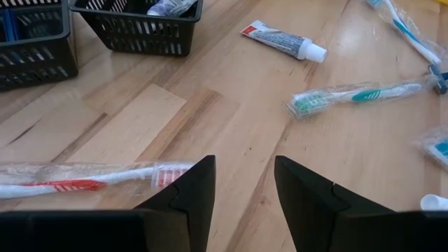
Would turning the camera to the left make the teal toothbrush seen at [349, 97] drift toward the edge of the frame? yes
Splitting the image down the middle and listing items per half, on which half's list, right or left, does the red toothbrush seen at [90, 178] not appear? right
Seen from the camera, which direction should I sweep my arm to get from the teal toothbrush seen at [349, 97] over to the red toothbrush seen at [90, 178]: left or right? left
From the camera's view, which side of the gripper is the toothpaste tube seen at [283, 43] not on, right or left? left
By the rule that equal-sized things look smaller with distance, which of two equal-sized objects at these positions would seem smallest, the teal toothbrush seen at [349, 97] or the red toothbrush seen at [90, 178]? the teal toothbrush
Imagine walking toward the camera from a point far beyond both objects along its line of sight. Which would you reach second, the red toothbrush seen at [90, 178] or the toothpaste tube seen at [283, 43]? the red toothbrush
